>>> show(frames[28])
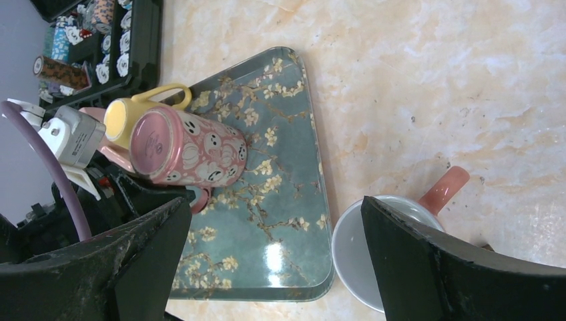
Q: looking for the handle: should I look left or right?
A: Right.
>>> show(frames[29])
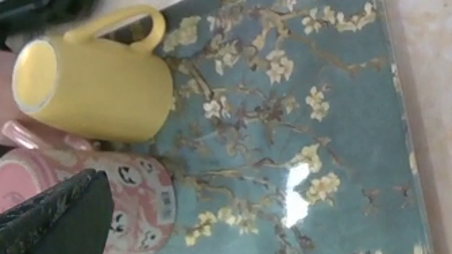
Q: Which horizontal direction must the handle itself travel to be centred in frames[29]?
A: Right.
